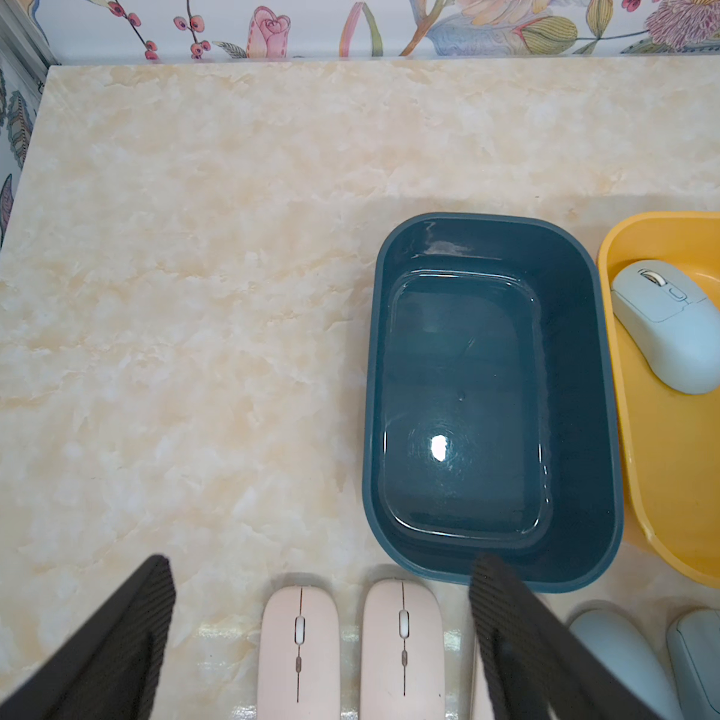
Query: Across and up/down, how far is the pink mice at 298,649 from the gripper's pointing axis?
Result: left 0.7 inches, down 8.0 inches
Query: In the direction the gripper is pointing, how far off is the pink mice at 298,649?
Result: approximately 3.8 inches
